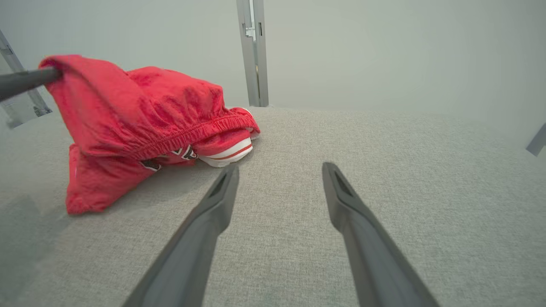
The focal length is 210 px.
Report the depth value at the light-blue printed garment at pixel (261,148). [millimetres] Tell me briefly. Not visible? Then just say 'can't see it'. can't see it
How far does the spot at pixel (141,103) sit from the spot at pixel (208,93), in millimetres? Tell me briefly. Roughly 67 mm.
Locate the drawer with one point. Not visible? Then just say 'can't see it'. can't see it
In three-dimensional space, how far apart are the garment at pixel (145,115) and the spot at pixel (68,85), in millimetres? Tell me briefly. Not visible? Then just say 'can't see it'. I get 76 mm.
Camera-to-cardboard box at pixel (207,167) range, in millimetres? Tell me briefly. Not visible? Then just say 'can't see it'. can't see it
